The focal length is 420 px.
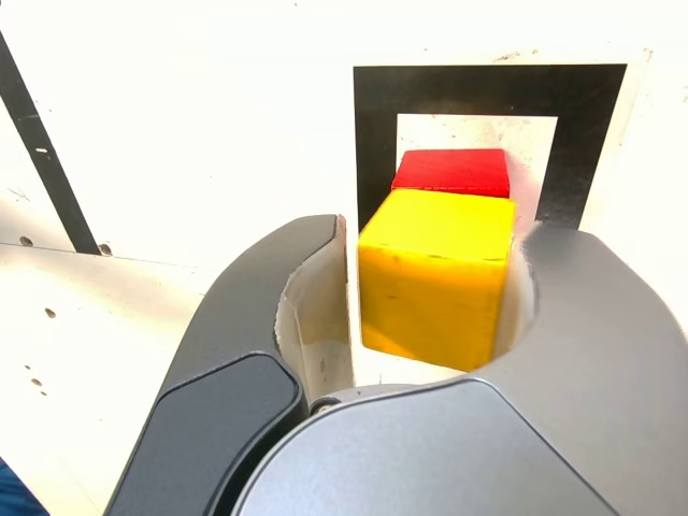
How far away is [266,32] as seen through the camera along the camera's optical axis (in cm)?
16.9

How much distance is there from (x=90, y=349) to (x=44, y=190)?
143mm

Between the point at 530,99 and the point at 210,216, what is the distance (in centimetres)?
16.3

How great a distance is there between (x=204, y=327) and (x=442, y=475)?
5.1cm

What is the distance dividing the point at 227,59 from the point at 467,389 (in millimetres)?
171

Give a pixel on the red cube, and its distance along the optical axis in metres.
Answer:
[452,173], 0.154 metres

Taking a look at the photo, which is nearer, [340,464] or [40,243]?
[340,464]

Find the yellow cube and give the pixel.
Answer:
(435, 274)

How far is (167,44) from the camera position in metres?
0.182

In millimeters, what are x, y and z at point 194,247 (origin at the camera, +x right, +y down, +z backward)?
(-85, -6, -243)

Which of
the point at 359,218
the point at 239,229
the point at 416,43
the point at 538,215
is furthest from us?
the point at 239,229

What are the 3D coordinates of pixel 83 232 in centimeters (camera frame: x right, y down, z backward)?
(-16.1, -1.6, -26.0)

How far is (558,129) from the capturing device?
161 millimetres

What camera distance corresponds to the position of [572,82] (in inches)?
5.95

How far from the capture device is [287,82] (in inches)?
6.98

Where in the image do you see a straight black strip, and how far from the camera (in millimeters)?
[37, 149], 233 millimeters

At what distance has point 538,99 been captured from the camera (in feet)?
0.515

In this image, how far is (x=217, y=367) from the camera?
7.3 cm

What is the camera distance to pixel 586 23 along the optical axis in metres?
0.141

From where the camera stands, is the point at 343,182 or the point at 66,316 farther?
the point at 66,316
